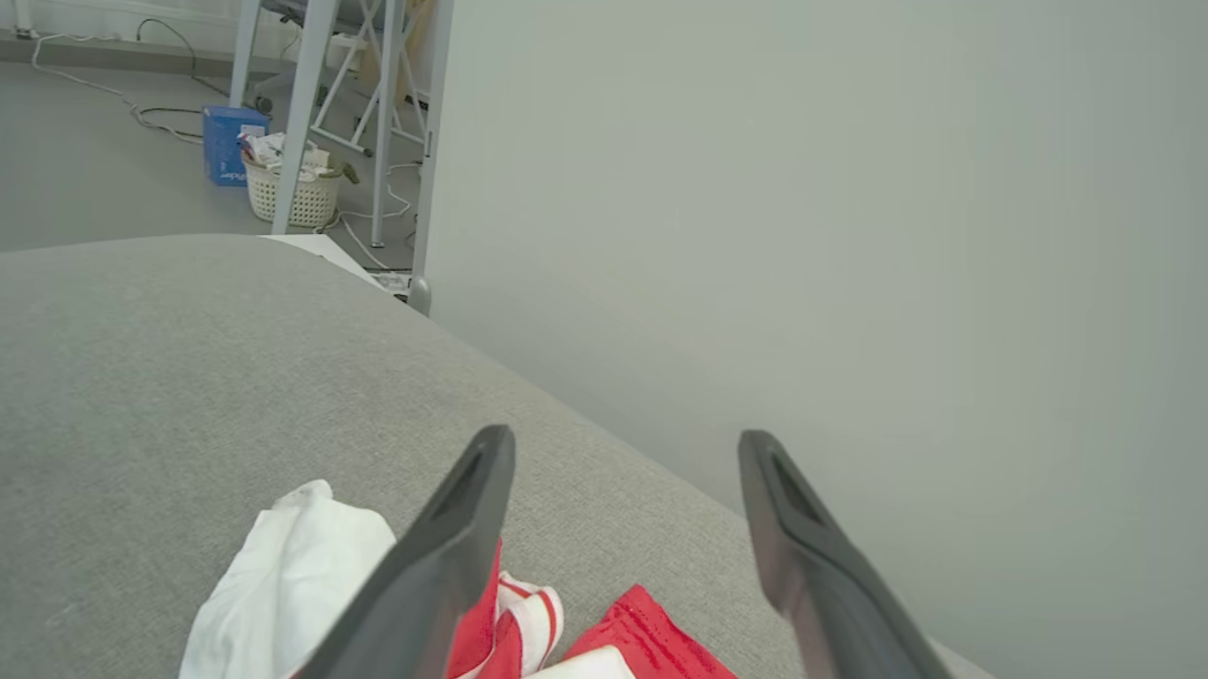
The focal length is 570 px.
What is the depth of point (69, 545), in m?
0.26
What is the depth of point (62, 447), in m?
0.30
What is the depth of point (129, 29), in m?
2.27
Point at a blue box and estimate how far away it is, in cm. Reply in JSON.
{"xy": [229, 123], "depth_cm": 151.3}
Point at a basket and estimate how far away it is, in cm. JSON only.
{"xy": [316, 195], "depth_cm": 145.4}
